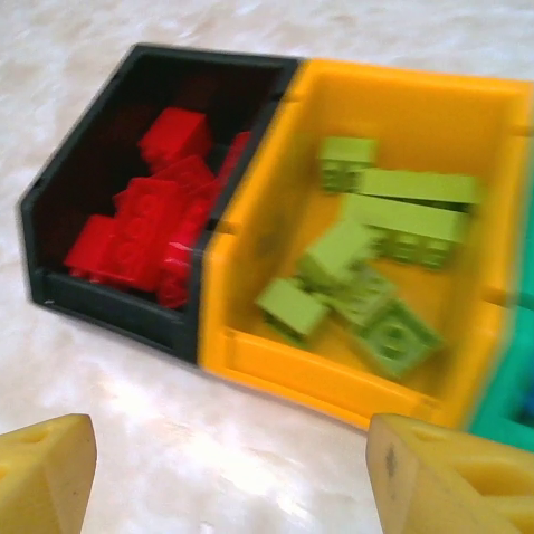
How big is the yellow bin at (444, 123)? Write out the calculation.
Real size ~ 18.2 cm
Edge pixels: (337, 416), (389, 68)
Size in the image = sqrt((389 - 337)**2 + (416 - 68)**2) = 352 px
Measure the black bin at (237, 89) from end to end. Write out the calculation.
Real size ~ 17.9 cm
Edge pixels: (94, 322), (188, 49)
Size in the image = sqrt((188 - 94)**2 + (322 - 49)**2) = 289 px
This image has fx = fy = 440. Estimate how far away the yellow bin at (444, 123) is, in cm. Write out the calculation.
Distance from the camera = focal length * real size / size in the image = 440 * 18.2 / 352 = 22.8 cm
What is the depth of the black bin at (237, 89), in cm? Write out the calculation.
Distance from the camera = focal length * real size / size in the image = 440 * 17.9 / 289 = 27.3 cm
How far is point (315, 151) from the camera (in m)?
0.278
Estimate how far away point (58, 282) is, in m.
0.259
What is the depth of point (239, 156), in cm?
22.7
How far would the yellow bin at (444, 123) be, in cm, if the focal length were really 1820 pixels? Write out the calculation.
Distance from the camera = focal length * real size / size in the image = 1820 * 18.2 / 352 = 94.1 cm
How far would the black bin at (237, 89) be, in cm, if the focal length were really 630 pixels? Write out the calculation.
Distance from the camera = focal length * real size / size in the image = 630 * 17.9 / 289 = 39.0 cm
